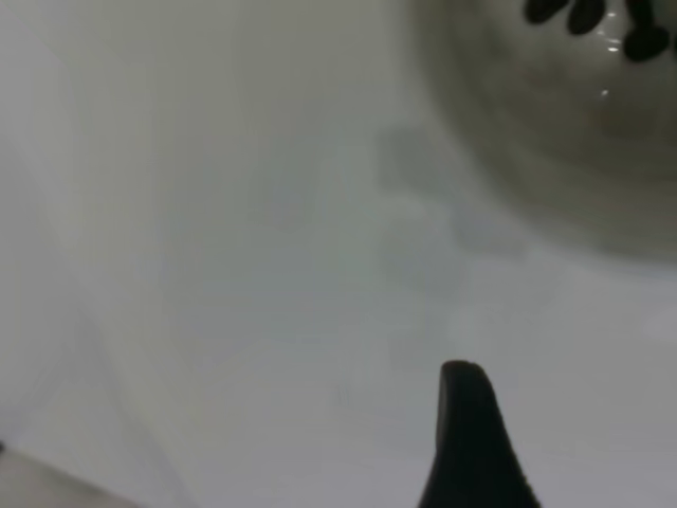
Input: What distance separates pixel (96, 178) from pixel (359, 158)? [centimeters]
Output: It's about 11.9 centimeters.
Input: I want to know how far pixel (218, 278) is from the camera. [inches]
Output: Its depth is about 11.1 inches.
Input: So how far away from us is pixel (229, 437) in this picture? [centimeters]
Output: Looks like 34.6 centimeters.
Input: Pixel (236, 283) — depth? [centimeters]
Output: 27.9 centimeters.
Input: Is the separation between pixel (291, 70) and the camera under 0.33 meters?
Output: Yep
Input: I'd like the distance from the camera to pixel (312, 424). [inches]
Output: 12.4 inches or so.
